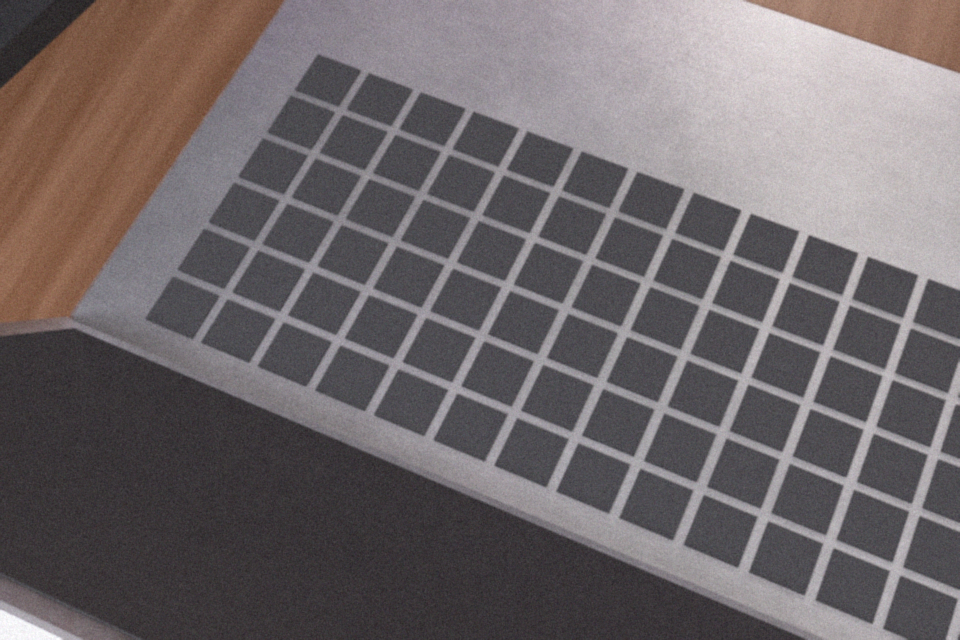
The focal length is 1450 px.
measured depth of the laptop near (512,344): 16.9 inches
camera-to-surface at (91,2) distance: 20.0 inches
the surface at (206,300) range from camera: 17.1 inches
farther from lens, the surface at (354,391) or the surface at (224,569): the surface at (354,391)
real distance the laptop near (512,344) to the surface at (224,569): 6.6 inches
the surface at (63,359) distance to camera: 15.1 inches
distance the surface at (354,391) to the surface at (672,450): 3.7 inches
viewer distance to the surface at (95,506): 11.2 inches
